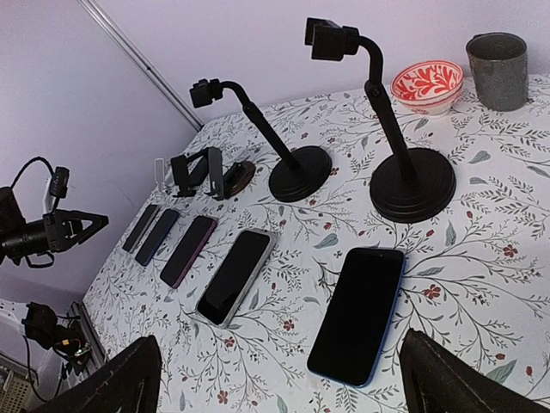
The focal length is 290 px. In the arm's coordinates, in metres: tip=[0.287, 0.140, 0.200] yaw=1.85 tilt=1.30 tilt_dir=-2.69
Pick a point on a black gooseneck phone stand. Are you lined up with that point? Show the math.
Black gooseneck phone stand: pixel (413, 184)
Where the gripper would land if lowered vertically: (393, 397)
Error right in the picture ≈ 0.084 m
Error up in the picture ≈ 0.216 m
Picture right, in the arm's axes = (cos(yaw), sin(yaw)) = (cos(1.85), sin(1.85)) = (-0.276, 0.961)
Picture up, in the arm's axes = (-sin(yaw), cos(yaw)) = (-0.961, -0.276)
Move = error right × picture right + error up × picture up = 0.084 × (-0.276, 0.961) + 0.216 × (-0.961, -0.276) = (-0.231, 0.021) m
Goal = tip + move = (0.287, 0.140) + (-0.231, 0.021) = (0.056, 0.161) m
Length of the move = √((-0.231)² + 0.021²) = 0.232 m
Lined up (within 0.02 m)? 0.232 ≥ 0.02, so no
